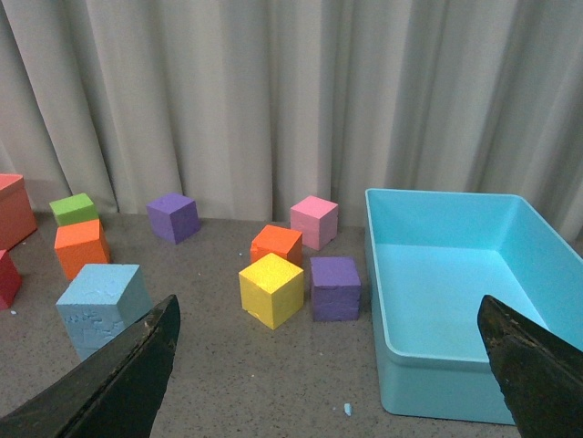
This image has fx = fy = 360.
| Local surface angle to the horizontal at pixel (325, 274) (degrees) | 0° |
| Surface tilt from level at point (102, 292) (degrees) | 2° |
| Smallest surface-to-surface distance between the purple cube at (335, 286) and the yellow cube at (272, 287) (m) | 0.01 meters |
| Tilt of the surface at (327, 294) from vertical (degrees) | 2° |
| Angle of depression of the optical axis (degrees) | 30° |
